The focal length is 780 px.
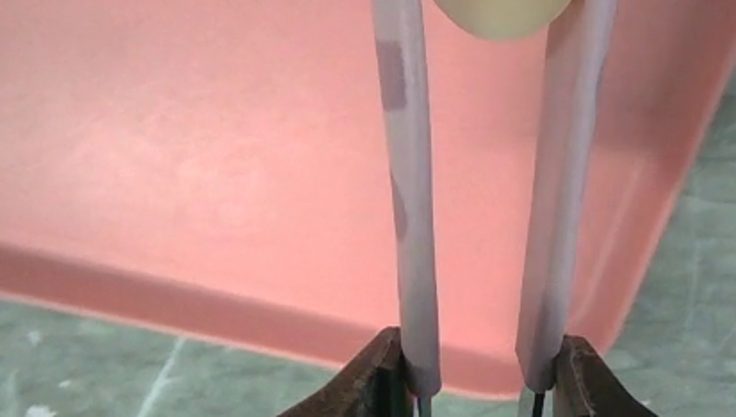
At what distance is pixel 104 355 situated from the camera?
0.25 m

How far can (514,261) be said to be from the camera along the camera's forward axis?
0.22m

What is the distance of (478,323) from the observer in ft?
0.74

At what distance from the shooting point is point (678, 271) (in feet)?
0.70

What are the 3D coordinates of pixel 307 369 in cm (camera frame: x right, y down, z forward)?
(-1.8, 4.9, 24.2)

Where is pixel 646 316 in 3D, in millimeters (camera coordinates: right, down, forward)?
(83, 32, 221)

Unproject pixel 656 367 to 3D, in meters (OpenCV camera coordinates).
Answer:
(0.090, 0.050, 0.228)

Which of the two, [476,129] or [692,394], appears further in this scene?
[692,394]

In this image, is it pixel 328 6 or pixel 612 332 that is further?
pixel 612 332

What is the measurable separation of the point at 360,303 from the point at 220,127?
2.45 inches

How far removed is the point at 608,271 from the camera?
213 millimetres

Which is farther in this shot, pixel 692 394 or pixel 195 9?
pixel 692 394

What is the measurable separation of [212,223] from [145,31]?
5.2cm

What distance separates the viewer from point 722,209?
0.20 metres

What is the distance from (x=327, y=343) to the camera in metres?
0.23

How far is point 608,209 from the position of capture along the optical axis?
20.5 cm

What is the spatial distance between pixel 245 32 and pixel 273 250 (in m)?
0.06

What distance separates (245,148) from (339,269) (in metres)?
0.04

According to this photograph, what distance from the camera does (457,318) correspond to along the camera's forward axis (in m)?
0.23

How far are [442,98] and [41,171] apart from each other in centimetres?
10.6

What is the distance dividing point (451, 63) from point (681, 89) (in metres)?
0.06
